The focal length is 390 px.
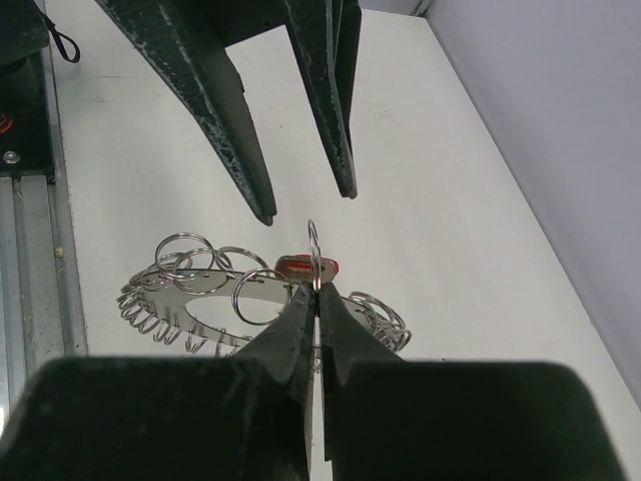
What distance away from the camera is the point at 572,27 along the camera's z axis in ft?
2.013

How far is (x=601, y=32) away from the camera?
22.84 inches

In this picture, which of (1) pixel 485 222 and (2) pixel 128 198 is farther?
(1) pixel 485 222

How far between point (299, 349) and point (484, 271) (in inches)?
22.21

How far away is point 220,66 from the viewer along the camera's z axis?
130 millimetres

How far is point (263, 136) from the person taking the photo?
546mm

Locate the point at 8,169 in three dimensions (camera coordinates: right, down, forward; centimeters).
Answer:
(-32.3, -7.5, 39.7)

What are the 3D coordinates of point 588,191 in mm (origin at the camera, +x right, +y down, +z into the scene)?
(433, -83, 626)

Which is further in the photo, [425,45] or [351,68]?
[425,45]

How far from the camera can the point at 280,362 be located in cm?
7.4

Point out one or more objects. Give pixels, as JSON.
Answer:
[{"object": "key", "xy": [306, 268]}, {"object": "keyring", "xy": [179, 285]}]

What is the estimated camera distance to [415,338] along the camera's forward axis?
497mm

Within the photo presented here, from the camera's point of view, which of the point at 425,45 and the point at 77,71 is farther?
the point at 425,45

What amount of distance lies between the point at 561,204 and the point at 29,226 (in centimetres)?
76.4

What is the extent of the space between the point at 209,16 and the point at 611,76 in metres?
0.664

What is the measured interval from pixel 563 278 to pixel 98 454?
2.458ft

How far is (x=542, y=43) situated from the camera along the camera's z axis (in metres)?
0.658

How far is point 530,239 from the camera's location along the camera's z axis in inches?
25.87
